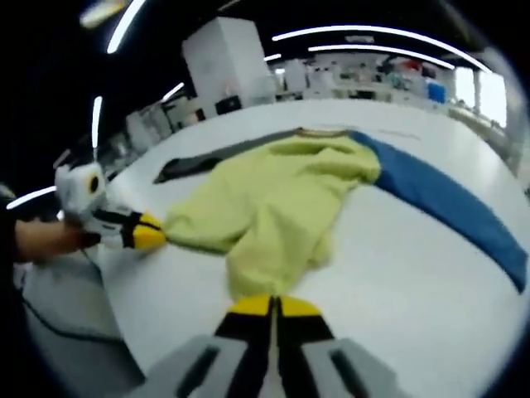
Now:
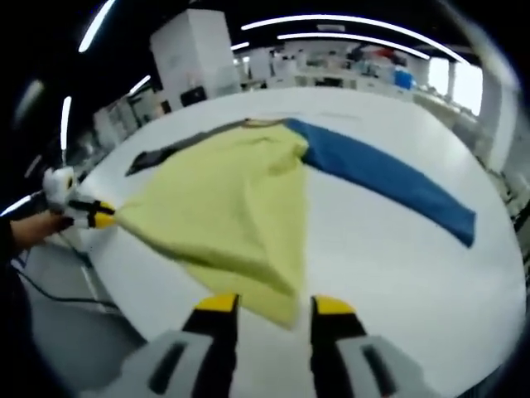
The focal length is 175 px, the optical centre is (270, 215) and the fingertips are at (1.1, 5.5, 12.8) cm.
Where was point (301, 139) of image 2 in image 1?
[370, 153]
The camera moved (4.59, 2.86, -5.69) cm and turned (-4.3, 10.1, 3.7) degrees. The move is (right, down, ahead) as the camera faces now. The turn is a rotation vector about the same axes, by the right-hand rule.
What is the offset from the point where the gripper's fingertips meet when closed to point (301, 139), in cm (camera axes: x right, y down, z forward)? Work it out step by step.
In image 1: (370, 153)
Lens distortion: too large to triangulate
Estimated depth ≈ 30.1 cm
Right of the camera ≈ 5.8 cm
Down from the camera ≈ -14.2 cm
From the fingertips = (right, down, depth) - fingertips = (5.8, -14.2, 30.1) - (1.1, 5.5, 12.8) = (4.7, -19.7, 17.3) cm
Between the fingers? no
